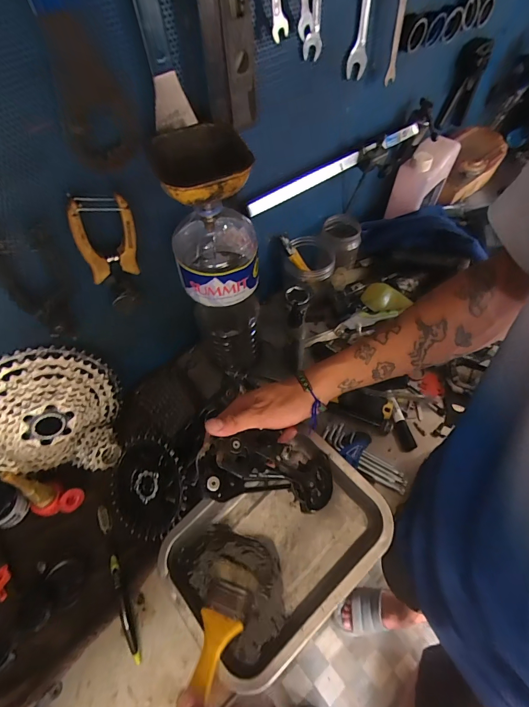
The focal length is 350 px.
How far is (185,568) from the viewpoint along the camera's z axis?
0.45 meters

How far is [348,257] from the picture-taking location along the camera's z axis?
0.67 metres

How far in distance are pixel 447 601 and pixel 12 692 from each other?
0.50m

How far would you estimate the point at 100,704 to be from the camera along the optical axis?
388 mm

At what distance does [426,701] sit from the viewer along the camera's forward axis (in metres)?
0.53

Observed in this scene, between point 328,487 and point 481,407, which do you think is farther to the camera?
point 328,487

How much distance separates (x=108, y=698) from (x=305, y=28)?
0.78 meters

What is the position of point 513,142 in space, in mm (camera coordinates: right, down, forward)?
(683, -576, 970)

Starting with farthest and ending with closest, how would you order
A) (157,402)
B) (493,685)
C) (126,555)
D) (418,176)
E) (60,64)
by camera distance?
1. (418,176)
2. (157,402)
3. (126,555)
4. (493,685)
5. (60,64)

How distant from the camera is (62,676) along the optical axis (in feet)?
1.31

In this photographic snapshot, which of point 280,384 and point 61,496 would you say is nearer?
point 280,384

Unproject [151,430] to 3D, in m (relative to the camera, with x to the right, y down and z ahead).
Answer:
(-0.183, 0.125, 0.573)

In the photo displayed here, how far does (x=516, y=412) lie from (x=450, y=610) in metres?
0.27

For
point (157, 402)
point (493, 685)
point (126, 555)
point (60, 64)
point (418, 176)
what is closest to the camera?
point (60, 64)

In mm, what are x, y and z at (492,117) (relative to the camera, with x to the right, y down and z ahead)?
(583, -602, 905)

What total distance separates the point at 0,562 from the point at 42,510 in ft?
0.26

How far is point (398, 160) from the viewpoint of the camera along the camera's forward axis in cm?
68.3

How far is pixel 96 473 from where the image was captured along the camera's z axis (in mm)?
518

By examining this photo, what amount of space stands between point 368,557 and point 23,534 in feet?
1.49

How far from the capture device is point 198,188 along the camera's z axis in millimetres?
324

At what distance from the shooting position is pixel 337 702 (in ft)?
3.34

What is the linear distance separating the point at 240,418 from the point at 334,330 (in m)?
0.32

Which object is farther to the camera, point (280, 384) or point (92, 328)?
point (92, 328)
